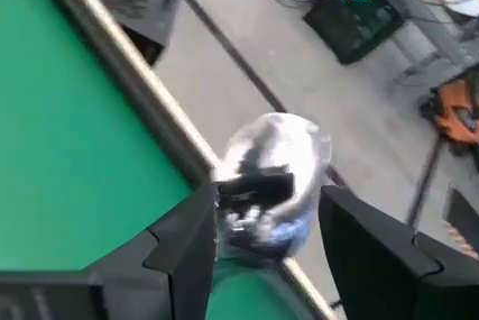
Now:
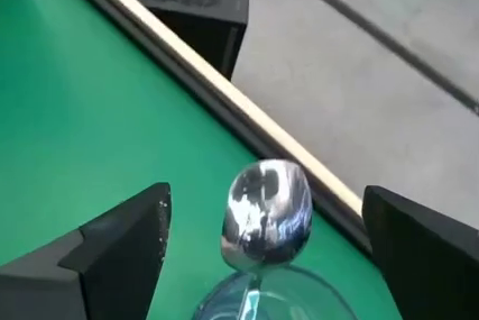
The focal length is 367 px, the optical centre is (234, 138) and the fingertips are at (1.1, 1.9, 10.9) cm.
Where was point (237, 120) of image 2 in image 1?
[159, 114]
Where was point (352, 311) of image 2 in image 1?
out of view
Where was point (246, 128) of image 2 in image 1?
[167, 127]
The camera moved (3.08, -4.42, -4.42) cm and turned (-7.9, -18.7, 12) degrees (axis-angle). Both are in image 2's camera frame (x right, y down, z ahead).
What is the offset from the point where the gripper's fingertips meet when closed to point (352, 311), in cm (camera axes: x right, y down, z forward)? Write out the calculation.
Match in image 1: out of view, so can't triangulate
Depth by eye ≈ 32.2 cm
Right of the camera ≈ 10.5 cm
Down from the camera ≈ 15.3 cm
From the fingertips = (right, down, depth) - fingertips = (10.5, 15.3, 32.2) - (1.1, 1.9, 10.9) = (9.4, 13.4, 21.3) cm
Would the fingertips close on that exact spot? no
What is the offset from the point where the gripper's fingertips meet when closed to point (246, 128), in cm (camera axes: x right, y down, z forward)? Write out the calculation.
Match in image 1: (167, 127)
Lens distortion: small
With the camera's turn undone = (167, 127) rotated by (7.9, 18.7, -12) degrees = (281, 78)
Disparity in y = 78 - 128 = -50 px
Pixels from centre = 78 - 138 = -60 px
Depth = (focal length · move down - pixels from centre · move ahead) / disparity = (367 · (-4.42) - (-60) · (-4.42)) / (-50) = (-1622.14 - 265.2) / (-50) = -1887.34 / (-50) = 37.7 cm
Right of the camera = (x - centre x) · depth / focal length = (246 - 234) · 37.7 / 367 = 1.2 cm
Down from the camera = (y - centre y) · depth / focal length = (128 - 138) · 37.7 / 367 = -1.0 cm
From the fingertips = (right, down, depth) - fingertips = (1.2, -1.0, 37.7) - (1.1, 1.9, 10.9) = (0.1, -2.9, 26.8) cm
Would the fingertips close on that exact spot? no
